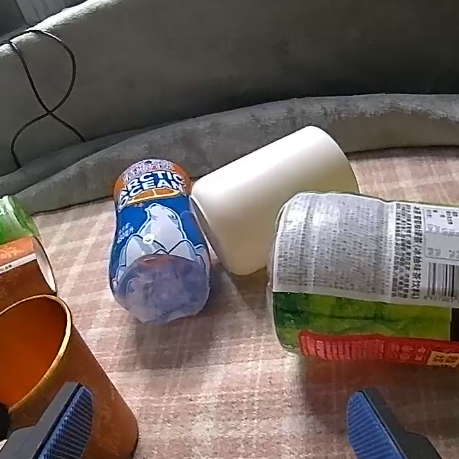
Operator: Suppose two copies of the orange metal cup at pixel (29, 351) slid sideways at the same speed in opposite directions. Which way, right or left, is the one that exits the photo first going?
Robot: Left
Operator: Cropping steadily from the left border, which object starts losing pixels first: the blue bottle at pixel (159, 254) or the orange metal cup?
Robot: The orange metal cup
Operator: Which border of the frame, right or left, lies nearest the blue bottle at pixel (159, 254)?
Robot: Left
